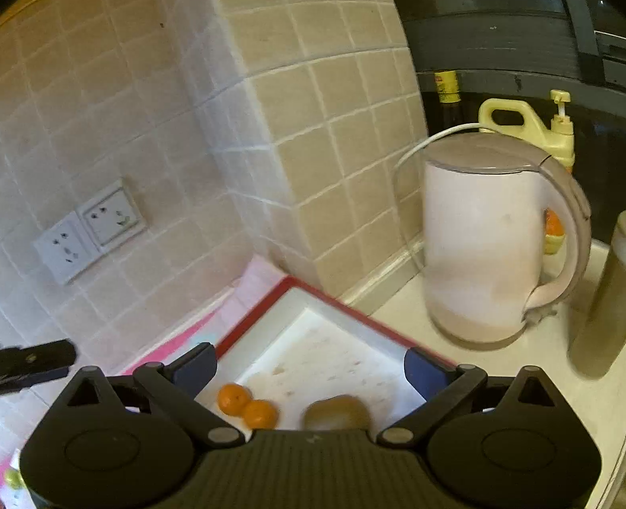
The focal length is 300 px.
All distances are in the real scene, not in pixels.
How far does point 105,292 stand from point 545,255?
691 mm

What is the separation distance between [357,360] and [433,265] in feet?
0.475

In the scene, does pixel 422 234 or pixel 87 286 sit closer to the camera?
pixel 87 286

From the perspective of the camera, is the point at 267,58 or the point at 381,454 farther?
the point at 267,58

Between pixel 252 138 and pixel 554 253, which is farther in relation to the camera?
pixel 554 253

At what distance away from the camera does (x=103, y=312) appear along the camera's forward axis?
0.382 m

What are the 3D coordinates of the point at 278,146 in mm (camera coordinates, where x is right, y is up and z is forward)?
(-35, 111, 289)

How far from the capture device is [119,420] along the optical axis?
0.162 feet

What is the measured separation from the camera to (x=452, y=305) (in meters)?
0.327

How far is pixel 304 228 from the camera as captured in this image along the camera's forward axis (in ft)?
1.121

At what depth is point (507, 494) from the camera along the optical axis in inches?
1.17

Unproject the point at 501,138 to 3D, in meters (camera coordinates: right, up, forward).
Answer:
(0.189, 0.121, 0.239)

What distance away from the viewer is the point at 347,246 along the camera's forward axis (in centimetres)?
38.8

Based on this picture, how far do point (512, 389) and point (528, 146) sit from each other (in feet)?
0.834

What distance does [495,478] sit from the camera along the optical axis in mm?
35

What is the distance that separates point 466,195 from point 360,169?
152mm

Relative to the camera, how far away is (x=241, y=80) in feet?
0.828

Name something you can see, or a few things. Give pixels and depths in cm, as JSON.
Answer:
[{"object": "brown kiwi", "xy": [337, 413], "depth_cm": 23.8}, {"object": "pale tabletop", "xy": [555, 356], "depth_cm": 26.9}, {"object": "white tray", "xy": [335, 313], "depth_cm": 33.9}, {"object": "yellow pump bottle", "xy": [526, 126], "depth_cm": 28.9}, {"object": "white kettle", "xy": [486, 241], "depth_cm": 25.1}]
